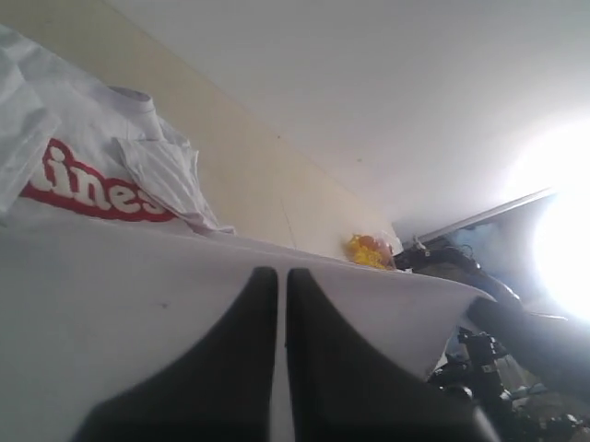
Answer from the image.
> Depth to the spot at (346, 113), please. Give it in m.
I'd say 1.19 metres.
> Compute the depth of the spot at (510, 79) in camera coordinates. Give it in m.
Roughly 1.26 metres.
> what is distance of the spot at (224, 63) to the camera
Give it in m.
Depth: 0.90 metres.
